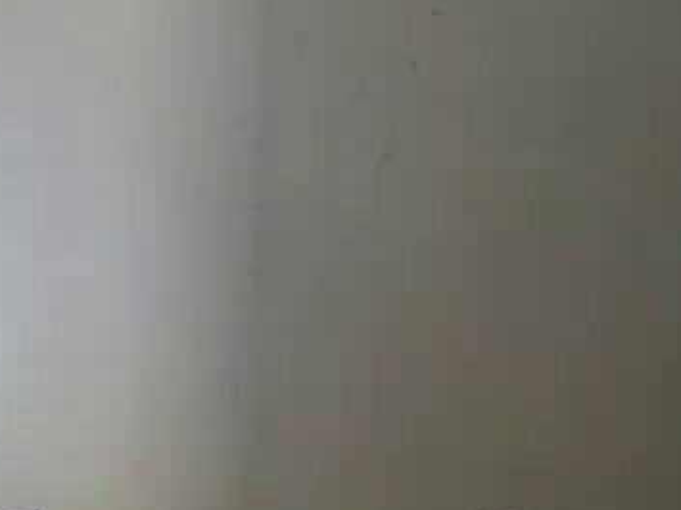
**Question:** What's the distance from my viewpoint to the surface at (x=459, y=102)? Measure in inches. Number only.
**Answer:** 23.7

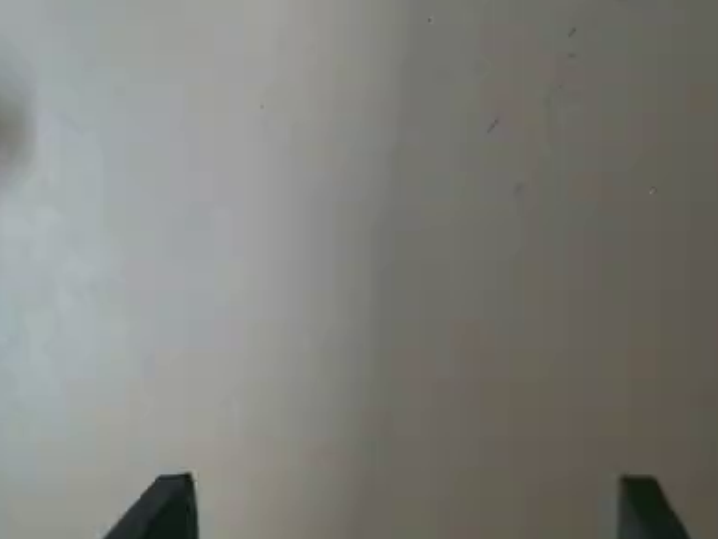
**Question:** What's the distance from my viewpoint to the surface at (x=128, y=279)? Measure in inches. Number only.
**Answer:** 25.6

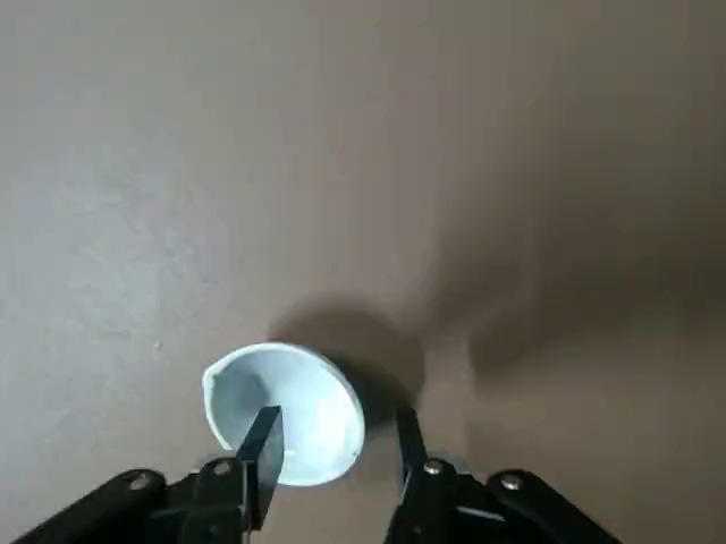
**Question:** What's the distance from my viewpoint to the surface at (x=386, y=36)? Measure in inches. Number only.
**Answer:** 5.5

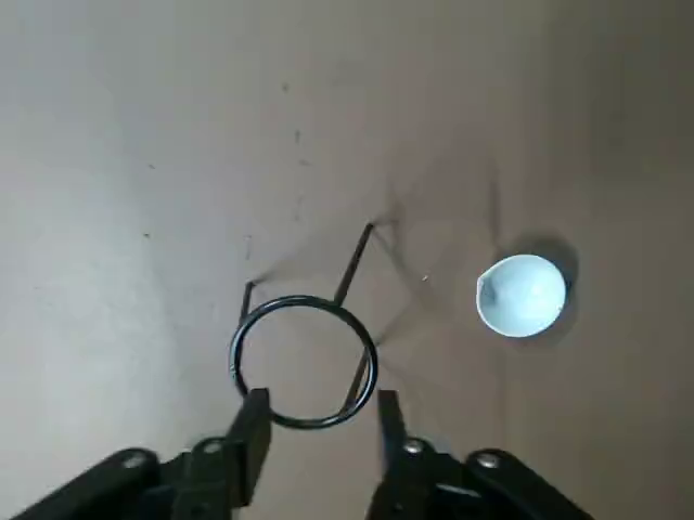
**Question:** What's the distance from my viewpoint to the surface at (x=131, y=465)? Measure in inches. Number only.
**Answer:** 3.9

